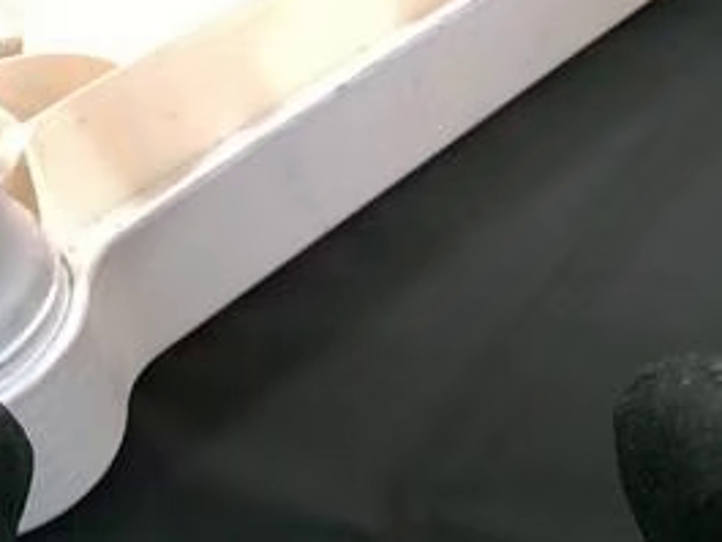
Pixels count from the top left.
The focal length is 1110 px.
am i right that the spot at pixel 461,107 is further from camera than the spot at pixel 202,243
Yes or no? Yes.
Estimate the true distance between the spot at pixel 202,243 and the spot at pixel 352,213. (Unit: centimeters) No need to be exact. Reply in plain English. The segment joining the spot at pixel 202,243 and the spot at pixel 352,213 has a length of 6cm.
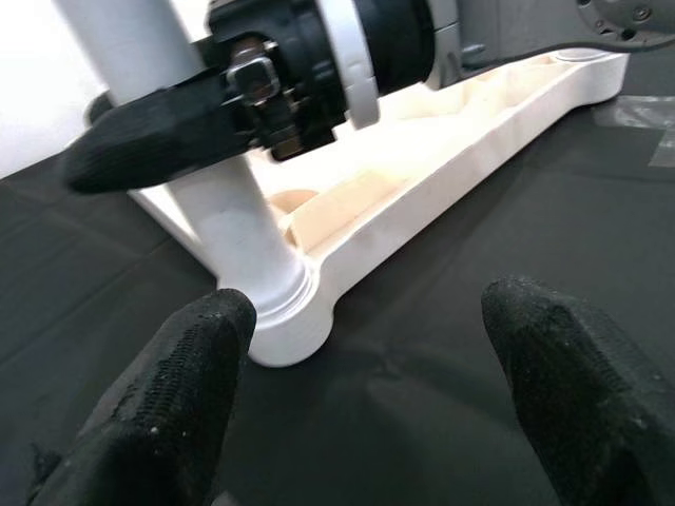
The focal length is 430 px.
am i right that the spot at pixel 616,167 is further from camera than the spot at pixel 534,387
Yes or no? Yes.
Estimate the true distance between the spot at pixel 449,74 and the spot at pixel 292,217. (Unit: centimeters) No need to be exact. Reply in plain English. The segment joining the spot at pixel 449,74 and the spot at pixel 292,217 has a length of 14cm.
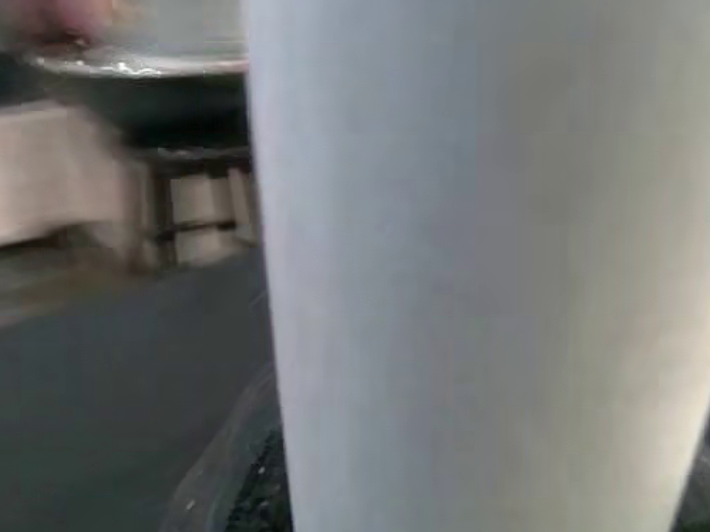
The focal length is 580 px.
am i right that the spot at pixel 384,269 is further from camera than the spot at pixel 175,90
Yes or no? No.
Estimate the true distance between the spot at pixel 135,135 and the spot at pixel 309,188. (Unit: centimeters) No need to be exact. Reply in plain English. The segment joining the spot at pixel 135,135 and the spot at pixel 309,188 has a length of 88cm.
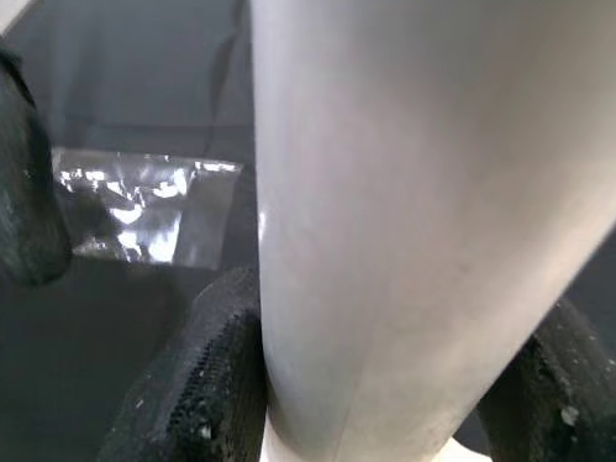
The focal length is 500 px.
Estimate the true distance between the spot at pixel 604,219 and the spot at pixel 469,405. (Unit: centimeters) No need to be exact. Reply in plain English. The segment joining the spot at pixel 604,219 and the spot at pixel 469,405 has a length of 3cm.
